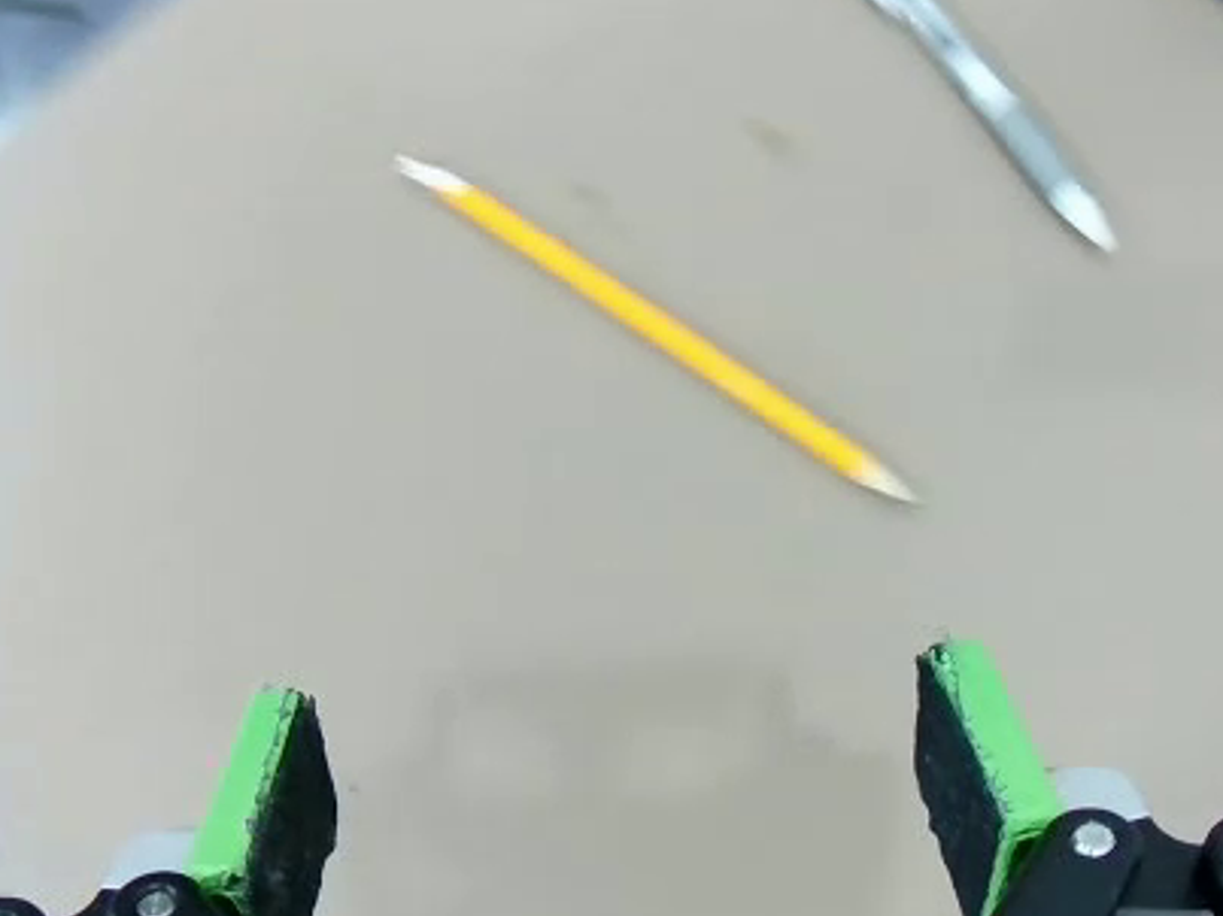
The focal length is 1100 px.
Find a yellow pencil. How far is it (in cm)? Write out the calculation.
Location: (657, 329)
Endpoints: (411, 158), (914, 503)
Size in the image = √((914 - 411)² + (503 - 158)²) = 610 px
Real size ≈ 18.6 cm
Distance = focal length · real size / size in the image = 1100 · 18.6 / 610 = 33.5 cm
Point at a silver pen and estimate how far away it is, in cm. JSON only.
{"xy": [954, 62], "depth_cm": 30.4}
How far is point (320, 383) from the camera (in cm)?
34.2
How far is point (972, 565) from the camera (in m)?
0.287
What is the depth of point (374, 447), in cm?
33.4
